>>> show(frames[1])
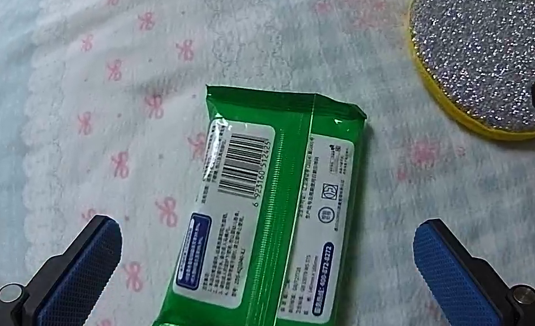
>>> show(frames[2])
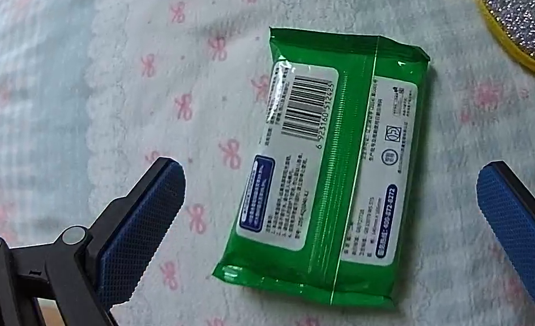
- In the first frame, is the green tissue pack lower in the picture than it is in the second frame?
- Yes.
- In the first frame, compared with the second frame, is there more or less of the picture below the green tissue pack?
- Less.
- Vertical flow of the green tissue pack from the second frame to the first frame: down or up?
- Down.
